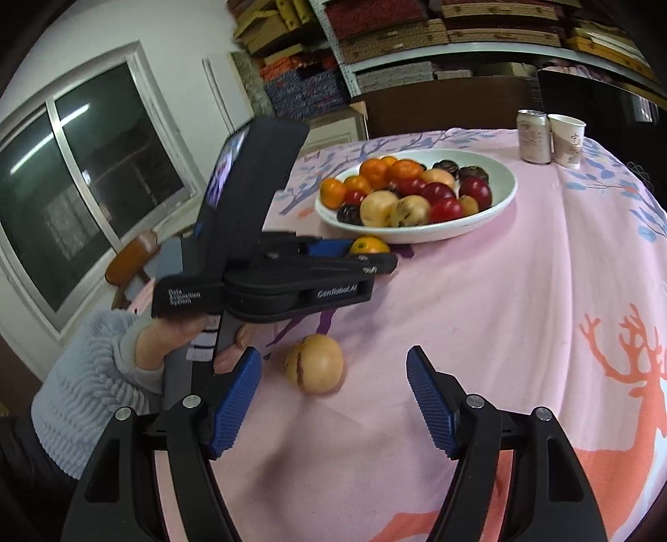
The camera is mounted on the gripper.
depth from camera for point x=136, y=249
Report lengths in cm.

81.9 centimeters

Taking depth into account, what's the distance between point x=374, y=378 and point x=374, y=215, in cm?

15.4 centimeters

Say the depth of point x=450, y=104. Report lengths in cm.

83.9 centimeters

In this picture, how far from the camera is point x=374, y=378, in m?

0.156 meters

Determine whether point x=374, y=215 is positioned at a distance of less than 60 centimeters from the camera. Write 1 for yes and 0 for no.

1

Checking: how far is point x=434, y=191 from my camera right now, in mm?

227 millimeters

